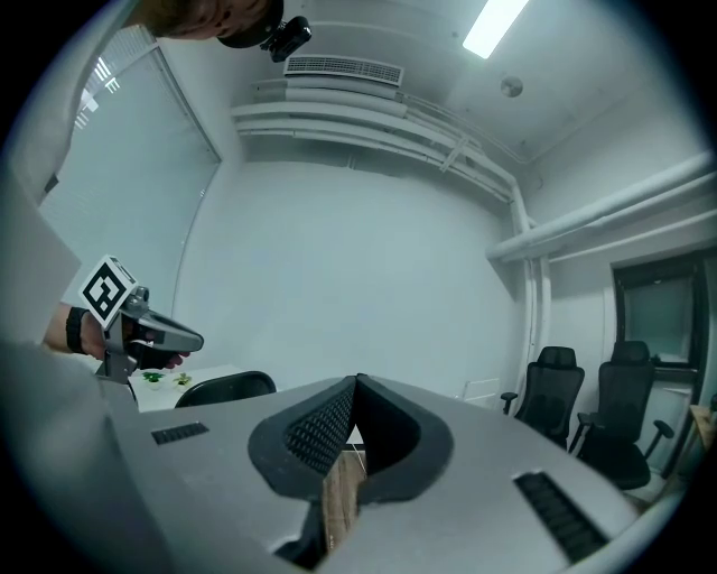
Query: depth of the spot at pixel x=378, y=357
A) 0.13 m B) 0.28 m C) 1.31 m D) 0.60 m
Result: C) 1.31 m
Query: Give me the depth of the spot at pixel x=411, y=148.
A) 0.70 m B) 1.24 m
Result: B) 1.24 m
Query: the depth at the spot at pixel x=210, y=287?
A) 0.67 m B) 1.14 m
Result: B) 1.14 m
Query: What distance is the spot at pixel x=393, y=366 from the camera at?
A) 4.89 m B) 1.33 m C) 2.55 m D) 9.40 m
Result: B) 1.33 m
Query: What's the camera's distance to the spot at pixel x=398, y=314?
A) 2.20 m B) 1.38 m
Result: B) 1.38 m
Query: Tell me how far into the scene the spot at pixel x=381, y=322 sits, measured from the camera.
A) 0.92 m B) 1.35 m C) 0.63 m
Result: B) 1.35 m
